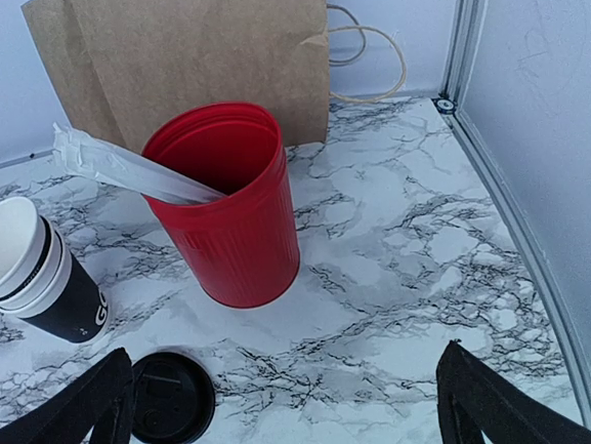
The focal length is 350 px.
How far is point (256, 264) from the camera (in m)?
0.263
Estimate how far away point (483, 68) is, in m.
0.443
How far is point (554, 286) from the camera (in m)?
0.295
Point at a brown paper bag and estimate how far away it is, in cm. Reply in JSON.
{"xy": [145, 39], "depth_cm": 31.2}
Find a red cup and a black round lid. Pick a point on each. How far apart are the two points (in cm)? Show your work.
Red cup: pixel (237, 241), depth ≈ 23.4 cm
Black round lid: pixel (173, 388), depth ≈ 25.3 cm
Offset across the image ≈ 14.2 cm
Depth offset = 25.3 − 23.4 = 1.9 cm
Straight-line distance = √(offset across the image² + depth offset²) = √(14.2² + 1.9²) = 14.3 cm
